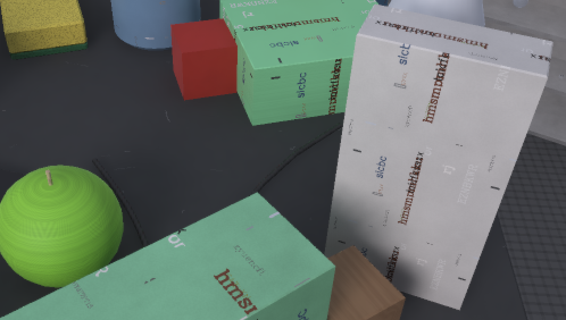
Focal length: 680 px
How far back from the lens is point <517, 210>?
Answer:
183.0cm
Could you tell me how far apart point <325, 199> and point <418, 124> really are?
Answer:
15.6cm
The block located at <205, 58> or point <238, 264>: which one is nearer the camera?
Answer:
point <238, 264>
Estimate the distance between the camera and point <141, 33>.
Answer:
62.1cm
Estimate depth: point <325, 199>.
Answer:
50.0cm
From where this photo was taken, how far away is point <418, 124>?
Answer:
35.6cm
